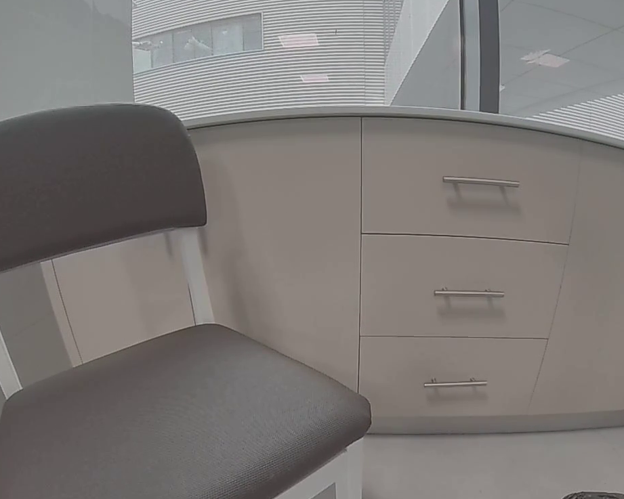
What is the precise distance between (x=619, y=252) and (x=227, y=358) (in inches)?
33.08

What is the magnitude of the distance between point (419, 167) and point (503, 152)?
0.553ft

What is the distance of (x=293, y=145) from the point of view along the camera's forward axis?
67.9 cm

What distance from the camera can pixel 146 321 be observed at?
787 mm

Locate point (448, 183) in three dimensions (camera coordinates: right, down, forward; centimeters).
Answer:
(25.9, -13.4, 66.4)

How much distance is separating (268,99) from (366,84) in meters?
0.329

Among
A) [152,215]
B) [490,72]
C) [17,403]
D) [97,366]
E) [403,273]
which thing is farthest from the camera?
[490,72]

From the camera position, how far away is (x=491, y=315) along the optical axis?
707 mm

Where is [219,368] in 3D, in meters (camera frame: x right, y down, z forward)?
(-0.117, 0.143, 0.410)

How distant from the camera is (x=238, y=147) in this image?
68.9 centimetres

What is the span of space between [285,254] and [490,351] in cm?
50.9

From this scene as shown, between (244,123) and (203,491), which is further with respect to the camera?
(244,123)

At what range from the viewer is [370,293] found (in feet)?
2.377

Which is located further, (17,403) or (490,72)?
(490,72)

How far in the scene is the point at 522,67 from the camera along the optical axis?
102.6 cm

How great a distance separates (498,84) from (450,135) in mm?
557

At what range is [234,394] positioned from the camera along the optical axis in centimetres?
35.0

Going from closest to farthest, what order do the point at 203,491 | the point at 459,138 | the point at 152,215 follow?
the point at 203,491 → the point at 152,215 → the point at 459,138

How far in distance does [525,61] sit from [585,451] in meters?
1.211

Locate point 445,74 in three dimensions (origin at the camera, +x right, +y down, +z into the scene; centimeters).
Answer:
(43.8, -61.4, 114.5)

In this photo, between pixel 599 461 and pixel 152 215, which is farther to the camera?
pixel 599 461

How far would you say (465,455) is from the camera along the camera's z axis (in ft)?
2.482

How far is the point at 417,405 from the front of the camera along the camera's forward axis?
0.769m
